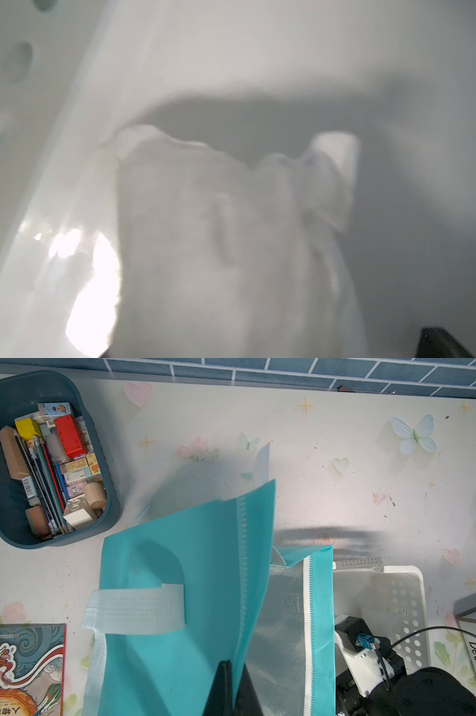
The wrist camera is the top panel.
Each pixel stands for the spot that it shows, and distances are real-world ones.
Prompt: Give an estimate of the distance between pixel <114, 349> and pixel <468, 183>.
Response: About 9.3 centimeters

Prompt: What's the depth of pixel <468, 183> in this frame?
Response: About 8.9 centimeters

Prompt: Compute the depth of pixel <114, 349> in camera coordinates.
Response: About 7.1 centimeters

Prompt: Kindly provide the distance between pixel <50, 269> and pixel <1, 223>.
Response: About 1.7 centimeters

Prompt: Work out how far pixel <319, 86> is from the camera's viewpoint.
Response: About 8.8 centimeters

